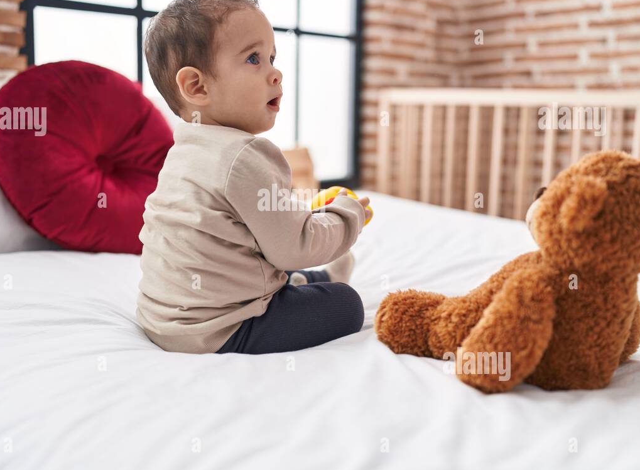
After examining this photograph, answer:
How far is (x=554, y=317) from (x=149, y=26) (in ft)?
2.48

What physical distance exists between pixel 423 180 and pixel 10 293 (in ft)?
7.06

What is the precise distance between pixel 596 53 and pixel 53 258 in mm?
2531

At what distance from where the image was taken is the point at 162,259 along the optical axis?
0.95 m

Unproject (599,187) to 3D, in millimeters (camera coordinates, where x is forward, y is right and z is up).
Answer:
(717, 310, 52)

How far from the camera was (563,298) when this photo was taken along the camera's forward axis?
0.77 meters

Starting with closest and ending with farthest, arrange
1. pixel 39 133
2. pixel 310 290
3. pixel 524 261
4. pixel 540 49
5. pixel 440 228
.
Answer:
pixel 524 261, pixel 310 290, pixel 39 133, pixel 440 228, pixel 540 49

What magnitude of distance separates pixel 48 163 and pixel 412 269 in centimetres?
83

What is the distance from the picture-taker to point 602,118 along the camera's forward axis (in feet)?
8.60

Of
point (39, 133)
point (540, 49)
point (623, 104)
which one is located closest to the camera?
point (39, 133)

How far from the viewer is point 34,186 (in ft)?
4.36

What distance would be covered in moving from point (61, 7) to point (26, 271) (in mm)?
1151

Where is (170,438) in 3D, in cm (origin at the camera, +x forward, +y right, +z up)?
(65, -16, -21)

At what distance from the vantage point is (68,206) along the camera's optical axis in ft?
4.44

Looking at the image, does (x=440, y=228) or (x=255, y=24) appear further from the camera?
(x=440, y=228)

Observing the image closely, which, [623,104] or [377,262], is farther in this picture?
[623,104]

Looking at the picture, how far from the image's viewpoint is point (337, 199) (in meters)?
1.06

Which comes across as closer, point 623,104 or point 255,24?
point 255,24

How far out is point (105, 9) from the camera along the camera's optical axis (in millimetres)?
2094

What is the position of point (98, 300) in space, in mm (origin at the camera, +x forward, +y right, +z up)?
(1081, -385, -113)

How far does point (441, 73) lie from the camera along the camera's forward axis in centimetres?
329

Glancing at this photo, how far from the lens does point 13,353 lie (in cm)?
84

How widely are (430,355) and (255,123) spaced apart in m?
0.45
